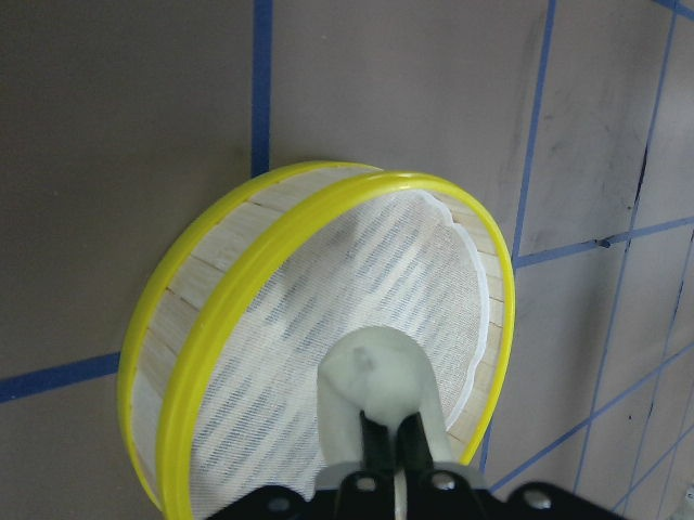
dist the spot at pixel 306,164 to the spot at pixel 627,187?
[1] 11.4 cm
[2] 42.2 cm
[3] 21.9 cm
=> 2
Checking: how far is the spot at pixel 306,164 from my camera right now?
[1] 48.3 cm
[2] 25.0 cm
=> 2
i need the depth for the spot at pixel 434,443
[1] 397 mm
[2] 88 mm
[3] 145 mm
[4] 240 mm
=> 3
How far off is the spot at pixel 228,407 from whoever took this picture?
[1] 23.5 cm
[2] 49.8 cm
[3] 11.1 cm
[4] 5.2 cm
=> 1
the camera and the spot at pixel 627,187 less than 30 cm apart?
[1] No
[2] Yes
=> 1
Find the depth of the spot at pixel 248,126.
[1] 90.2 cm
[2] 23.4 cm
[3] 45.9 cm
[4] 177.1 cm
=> 2
